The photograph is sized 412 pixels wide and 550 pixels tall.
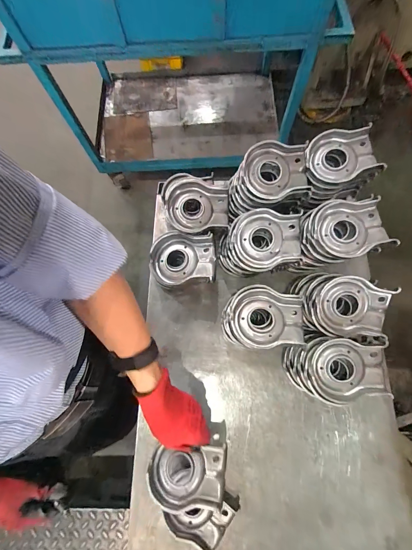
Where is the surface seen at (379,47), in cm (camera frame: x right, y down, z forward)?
(102.7, -134.7, 149.6)

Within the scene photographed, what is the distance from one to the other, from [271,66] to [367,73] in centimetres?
64.9

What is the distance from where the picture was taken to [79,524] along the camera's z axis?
81.8 cm

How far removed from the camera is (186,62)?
1.748 meters

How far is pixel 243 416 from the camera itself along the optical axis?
0.503 m

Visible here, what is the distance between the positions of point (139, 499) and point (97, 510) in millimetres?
571

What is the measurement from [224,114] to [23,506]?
1740 mm

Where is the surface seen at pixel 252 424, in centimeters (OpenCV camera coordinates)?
(9.2, 29.5, 49.9)

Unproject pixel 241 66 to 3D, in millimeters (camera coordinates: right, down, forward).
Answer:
(220, -1281, 1551)

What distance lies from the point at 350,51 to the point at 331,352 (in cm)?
207.6

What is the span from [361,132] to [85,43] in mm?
944

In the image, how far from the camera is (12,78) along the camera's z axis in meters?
1.332

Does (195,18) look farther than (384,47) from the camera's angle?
No

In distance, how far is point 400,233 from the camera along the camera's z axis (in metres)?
1.922

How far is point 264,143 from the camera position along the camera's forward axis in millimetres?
462

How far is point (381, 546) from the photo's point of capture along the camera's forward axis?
0.440m

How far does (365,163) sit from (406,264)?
153.5 cm

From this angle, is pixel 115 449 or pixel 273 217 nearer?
pixel 273 217

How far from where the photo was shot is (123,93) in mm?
1579

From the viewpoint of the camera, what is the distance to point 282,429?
1.620 ft

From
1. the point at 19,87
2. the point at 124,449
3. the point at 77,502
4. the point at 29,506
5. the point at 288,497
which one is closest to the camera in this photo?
the point at 29,506

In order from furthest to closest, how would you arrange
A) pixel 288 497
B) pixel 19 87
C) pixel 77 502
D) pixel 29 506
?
pixel 19 87, pixel 77 502, pixel 288 497, pixel 29 506

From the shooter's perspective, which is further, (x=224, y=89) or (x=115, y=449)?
(x=224, y=89)
